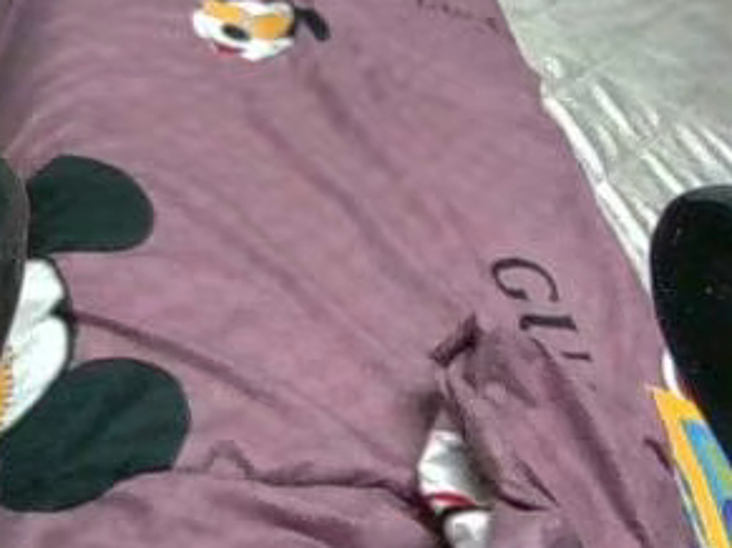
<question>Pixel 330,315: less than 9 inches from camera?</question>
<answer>No</answer>
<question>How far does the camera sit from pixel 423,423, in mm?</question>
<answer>509 millimeters</answer>
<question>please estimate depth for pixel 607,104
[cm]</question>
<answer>92.0 centimeters</answer>
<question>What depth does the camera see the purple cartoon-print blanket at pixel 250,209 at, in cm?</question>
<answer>61.6 centimeters</answer>
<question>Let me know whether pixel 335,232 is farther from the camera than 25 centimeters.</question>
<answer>Yes</answer>
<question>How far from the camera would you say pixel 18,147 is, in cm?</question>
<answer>64.3 centimeters</answer>
